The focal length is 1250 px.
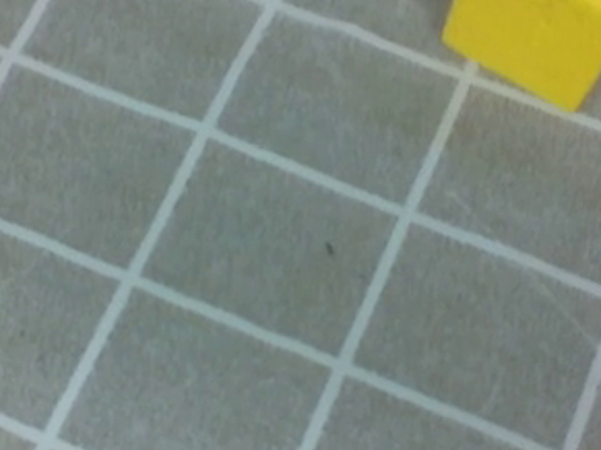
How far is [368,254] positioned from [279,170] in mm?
28

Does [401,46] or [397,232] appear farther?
[401,46]

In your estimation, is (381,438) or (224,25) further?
(224,25)

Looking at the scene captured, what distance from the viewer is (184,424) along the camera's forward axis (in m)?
0.249

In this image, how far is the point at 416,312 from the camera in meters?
0.266

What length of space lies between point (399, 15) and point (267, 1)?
31 mm

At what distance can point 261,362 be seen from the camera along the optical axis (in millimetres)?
257

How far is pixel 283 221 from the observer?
10.71 inches

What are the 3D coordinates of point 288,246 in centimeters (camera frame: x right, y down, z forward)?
(-0.3, 0.5, 27.0)

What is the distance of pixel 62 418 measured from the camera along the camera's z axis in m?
0.248

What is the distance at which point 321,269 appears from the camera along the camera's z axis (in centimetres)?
26.8

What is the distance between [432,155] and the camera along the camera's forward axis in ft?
0.929

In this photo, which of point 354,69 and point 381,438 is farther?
point 354,69

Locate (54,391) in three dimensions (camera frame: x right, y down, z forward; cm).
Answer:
(-5.0, 3.4, 25.0)

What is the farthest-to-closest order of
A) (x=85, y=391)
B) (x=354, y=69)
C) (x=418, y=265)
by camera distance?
(x=354, y=69) > (x=418, y=265) > (x=85, y=391)

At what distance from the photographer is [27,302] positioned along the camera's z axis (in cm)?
25.8

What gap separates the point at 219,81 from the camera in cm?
28.7

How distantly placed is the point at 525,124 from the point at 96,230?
10.0 centimetres

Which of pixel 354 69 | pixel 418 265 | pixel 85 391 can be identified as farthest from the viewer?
pixel 354 69

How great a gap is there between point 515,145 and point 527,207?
0.051 ft

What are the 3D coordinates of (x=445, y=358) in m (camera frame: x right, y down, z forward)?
(0.030, 0.028, 0.262)
